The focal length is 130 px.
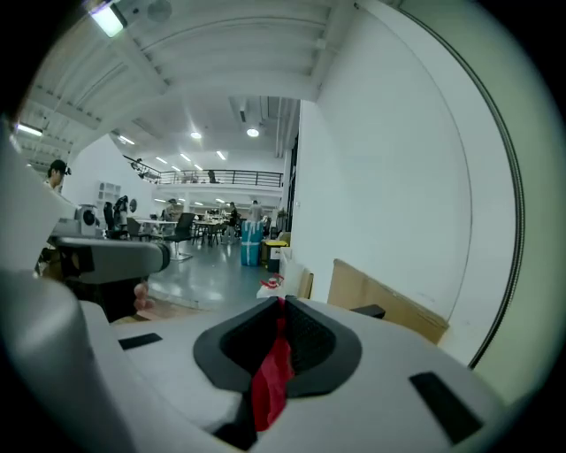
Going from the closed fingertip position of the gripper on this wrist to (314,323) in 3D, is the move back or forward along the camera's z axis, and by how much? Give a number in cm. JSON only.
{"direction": "back", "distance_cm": 3.7}

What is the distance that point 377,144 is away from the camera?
0.439 m

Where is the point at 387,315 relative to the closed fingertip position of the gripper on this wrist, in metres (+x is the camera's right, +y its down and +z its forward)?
(0.322, 0.206, 0.192)

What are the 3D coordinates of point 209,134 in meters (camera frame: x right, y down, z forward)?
(-3.322, -4.249, 4.784)

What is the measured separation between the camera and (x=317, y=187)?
1.246 m

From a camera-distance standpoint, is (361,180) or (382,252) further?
(361,180)

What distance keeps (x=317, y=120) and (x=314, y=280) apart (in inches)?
67.22

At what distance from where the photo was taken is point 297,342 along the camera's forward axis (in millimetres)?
85

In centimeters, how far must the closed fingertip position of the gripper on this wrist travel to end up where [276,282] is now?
102.2

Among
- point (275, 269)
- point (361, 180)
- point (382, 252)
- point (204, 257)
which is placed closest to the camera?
point (382, 252)

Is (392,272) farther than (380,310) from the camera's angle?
Yes

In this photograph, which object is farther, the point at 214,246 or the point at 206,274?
the point at 214,246

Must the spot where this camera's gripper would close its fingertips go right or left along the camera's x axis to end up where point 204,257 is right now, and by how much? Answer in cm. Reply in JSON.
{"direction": "left", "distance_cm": 181.6}

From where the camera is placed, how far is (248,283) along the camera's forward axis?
1881 millimetres

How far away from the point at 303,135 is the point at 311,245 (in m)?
1.986

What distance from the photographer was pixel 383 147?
1.333 ft

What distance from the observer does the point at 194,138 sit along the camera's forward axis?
481.3cm

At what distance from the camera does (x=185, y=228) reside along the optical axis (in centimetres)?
241.0

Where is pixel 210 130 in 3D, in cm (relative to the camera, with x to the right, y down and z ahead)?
(-311.9, -427.7, 455.1)

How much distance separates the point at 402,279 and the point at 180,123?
7.300 m

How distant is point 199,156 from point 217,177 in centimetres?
146.0

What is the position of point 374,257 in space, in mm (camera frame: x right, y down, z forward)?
(347, 108, 445)

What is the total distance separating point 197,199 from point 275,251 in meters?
5.835

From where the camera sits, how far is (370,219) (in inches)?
19.29

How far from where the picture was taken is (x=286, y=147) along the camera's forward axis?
5590mm

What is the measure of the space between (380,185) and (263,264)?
262.7cm

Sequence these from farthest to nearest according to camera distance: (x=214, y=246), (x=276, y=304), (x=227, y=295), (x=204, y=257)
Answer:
1. (x=214, y=246)
2. (x=204, y=257)
3. (x=227, y=295)
4. (x=276, y=304)
